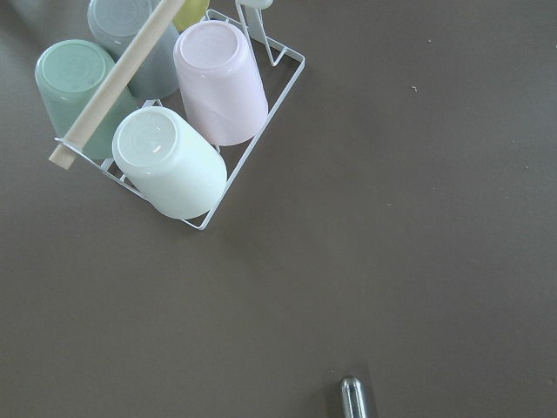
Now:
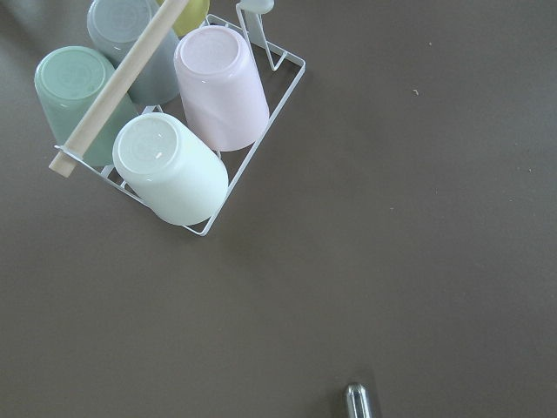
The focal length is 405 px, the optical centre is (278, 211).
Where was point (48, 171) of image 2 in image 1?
[48, 163]
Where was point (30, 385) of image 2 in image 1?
[29, 375]
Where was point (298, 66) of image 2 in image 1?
[297, 62]
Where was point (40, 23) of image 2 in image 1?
[41, 16]
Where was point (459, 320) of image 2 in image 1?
[455, 315]
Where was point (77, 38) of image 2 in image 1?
[77, 32]
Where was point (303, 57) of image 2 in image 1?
[302, 53]
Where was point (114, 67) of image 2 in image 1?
[114, 61]
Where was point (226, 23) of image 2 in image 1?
[226, 18]
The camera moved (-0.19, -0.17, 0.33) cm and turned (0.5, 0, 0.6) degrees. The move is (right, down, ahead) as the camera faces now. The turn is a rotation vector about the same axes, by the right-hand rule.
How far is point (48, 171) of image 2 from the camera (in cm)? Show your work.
Same point in image 1: (48, 163)
Lens distortion: small
Corrected for the turn = (48, 163) rotated by (-0.5, 0, -0.6) degrees = (48, 169)
Shift in y = 169 − 171 = -2 px, too small to triangulate
Depth by eye ≈ 45.3 cm
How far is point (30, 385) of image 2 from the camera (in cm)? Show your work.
Same point in image 1: (29, 375)
Lens distortion: small
Corrected for the turn = (29, 375) rotated by (-0.5, 0, -0.6) degrees = (30, 382)
Shift in y = 382 − 385 = -3 px, too small to triangulate
Depth by eye ≈ 40.9 cm
